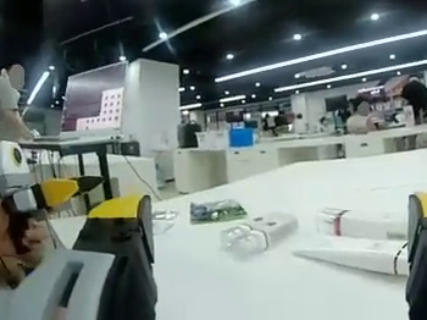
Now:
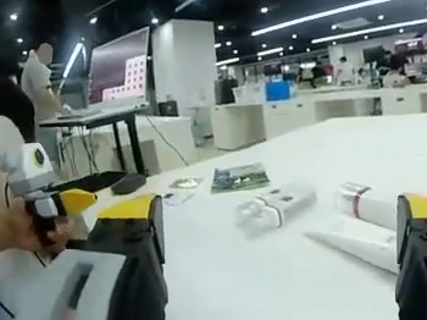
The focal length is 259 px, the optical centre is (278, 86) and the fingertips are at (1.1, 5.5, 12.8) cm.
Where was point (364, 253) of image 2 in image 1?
[359, 262]
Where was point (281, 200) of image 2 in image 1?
[265, 225]
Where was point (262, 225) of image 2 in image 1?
[250, 247]
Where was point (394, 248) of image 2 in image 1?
[400, 250]
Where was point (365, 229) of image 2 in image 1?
[354, 242]
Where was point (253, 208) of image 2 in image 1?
[238, 232]
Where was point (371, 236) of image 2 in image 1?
[360, 246]
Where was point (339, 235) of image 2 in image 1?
[330, 249]
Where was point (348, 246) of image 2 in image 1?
[341, 258]
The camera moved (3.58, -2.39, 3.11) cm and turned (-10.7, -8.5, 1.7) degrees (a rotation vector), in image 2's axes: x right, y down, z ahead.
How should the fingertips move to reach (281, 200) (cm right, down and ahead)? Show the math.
In image 1: (265, 225)
Lens distortion: too large to triangulate
Depth ≈ 34.2 cm
Right of the camera ≈ 0.4 cm
Down from the camera ≈ 16.3 cm
Offset = (right, down, depth) - fingertips = (0.4, 16.3, 34.2) - (1.1, 5.5, 12.8) = (-0.7, 10.8, 21.4) cm
Would the fingertips close on that exact spot? no
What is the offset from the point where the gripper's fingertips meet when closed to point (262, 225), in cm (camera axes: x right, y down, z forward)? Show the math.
In image 1: (250, 247)
Lens distortion: too large to triangulate
Depth ≈ 31.0 cm
Right of the camera ≈ -2.1 cm
Down from the camera ≈ 18.6 cm
Offset = (right, down, depth) - fingertips = (-2.1, 18.6, 31.0) - (1.1, 5.5, 12.8) = (-3.2, 13.1, 18.2) cm
Would the fingertips close on that exact spot? no
